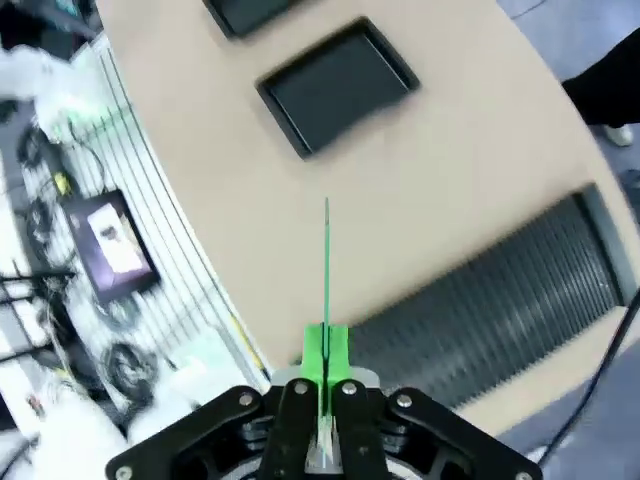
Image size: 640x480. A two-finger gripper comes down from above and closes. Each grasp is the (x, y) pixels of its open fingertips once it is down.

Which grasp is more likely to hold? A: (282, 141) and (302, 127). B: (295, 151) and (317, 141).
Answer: A

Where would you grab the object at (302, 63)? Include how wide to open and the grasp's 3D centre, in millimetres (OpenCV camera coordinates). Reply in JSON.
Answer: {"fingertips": [[293, 51], [311, 78]], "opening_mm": 57, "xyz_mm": [-24, -269, 473]}

